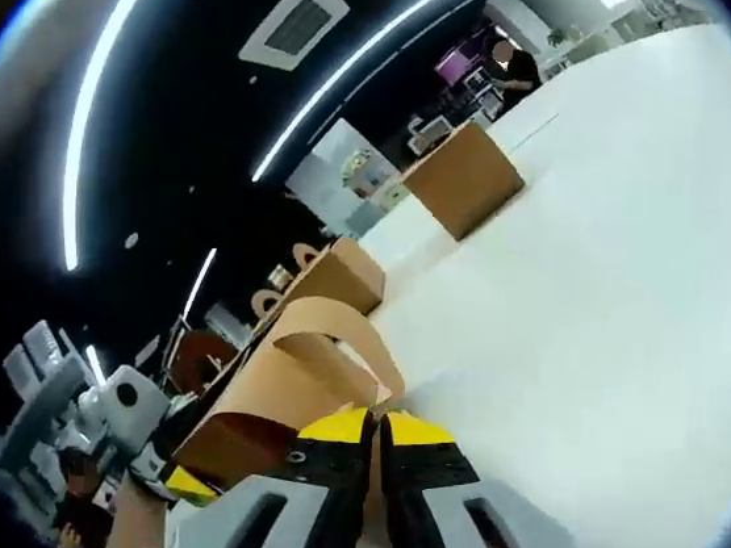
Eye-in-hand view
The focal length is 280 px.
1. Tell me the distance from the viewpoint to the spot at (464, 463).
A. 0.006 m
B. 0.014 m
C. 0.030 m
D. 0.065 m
D. 0.065 m
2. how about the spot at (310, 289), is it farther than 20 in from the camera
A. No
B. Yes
A. No
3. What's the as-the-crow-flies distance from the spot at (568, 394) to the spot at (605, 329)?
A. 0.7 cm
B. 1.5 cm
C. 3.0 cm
C. 3.0 cm
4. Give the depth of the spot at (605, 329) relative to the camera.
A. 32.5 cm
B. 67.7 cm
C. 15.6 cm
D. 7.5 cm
D. 7.5 cm
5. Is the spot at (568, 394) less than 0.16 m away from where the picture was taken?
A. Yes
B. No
A. Yes
